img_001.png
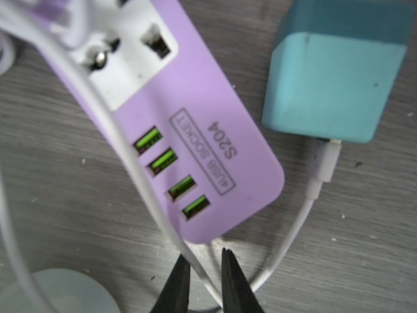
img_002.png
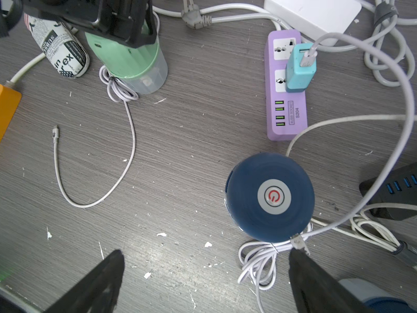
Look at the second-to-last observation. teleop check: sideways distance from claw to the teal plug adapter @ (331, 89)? 0.044 metres right
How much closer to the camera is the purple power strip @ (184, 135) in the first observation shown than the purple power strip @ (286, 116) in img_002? 0.187 metres
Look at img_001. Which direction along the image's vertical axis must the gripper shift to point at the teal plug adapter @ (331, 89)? up
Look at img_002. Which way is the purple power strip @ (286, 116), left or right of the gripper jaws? right
